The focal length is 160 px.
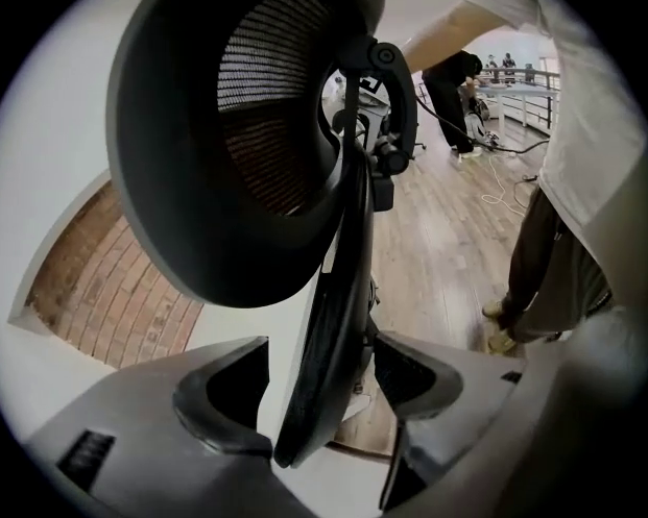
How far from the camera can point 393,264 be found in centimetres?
122.1

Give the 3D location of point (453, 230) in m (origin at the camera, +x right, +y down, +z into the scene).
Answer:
(1.081, -0.234, 1.084)

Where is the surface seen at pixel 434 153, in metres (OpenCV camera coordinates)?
(1.702, -1.619, 1.841)

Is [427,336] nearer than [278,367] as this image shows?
No

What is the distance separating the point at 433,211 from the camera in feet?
4.265

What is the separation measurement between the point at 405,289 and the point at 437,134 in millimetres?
3255

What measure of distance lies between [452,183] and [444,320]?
1501mm

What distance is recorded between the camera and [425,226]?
1256 mm

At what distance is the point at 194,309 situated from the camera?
0.655 m

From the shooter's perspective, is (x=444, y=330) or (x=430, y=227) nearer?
(x=444, y=330)

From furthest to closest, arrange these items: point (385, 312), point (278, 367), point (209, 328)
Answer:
1. point (385, 312)
2. point (209, 328)
3. point (278, 367)

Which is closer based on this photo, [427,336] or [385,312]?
[427,336]

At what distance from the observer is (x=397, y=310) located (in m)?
0.998

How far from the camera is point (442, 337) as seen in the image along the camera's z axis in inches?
29.44

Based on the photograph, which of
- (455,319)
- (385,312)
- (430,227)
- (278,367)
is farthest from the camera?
(430,227)

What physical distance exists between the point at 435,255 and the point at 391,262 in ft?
1.150

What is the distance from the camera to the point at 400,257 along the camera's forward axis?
122.1 cm

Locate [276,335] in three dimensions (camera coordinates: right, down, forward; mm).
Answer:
(-119, 190, 359)

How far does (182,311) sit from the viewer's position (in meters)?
0.608

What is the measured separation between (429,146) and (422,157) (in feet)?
1.622

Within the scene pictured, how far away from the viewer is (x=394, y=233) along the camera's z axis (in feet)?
4.560

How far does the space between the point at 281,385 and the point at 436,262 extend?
1.227m
